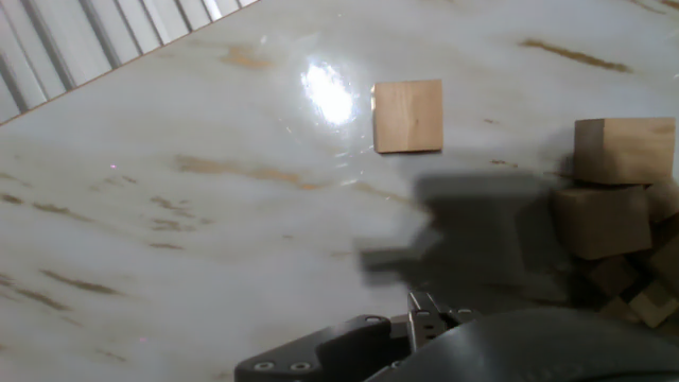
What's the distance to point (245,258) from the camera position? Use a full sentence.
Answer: From the look of it, point (245,258) is 16.3 inches from the camera.
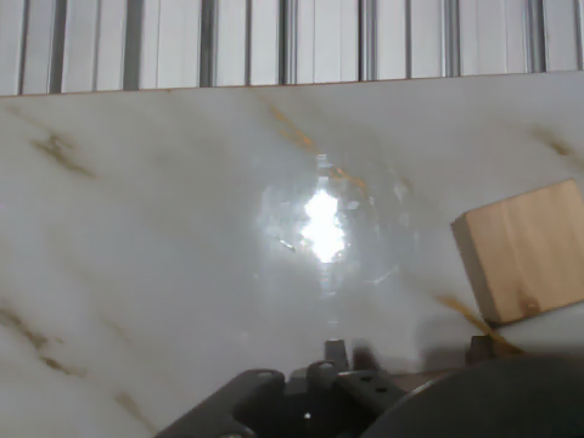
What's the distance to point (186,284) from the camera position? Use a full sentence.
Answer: From the look of it, point (186,284) is 11.8 inches from the camera.
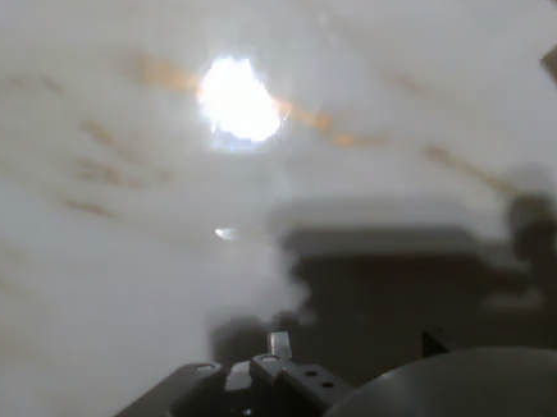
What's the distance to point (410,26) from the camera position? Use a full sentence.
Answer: From the look of it, point (410,26) is 11.3 inches from the camera.
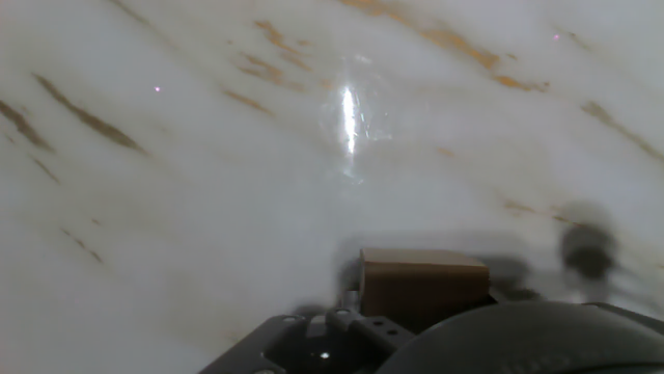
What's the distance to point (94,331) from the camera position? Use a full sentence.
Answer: From the look of it, point (94,331) is 9.7 inches from the camera.
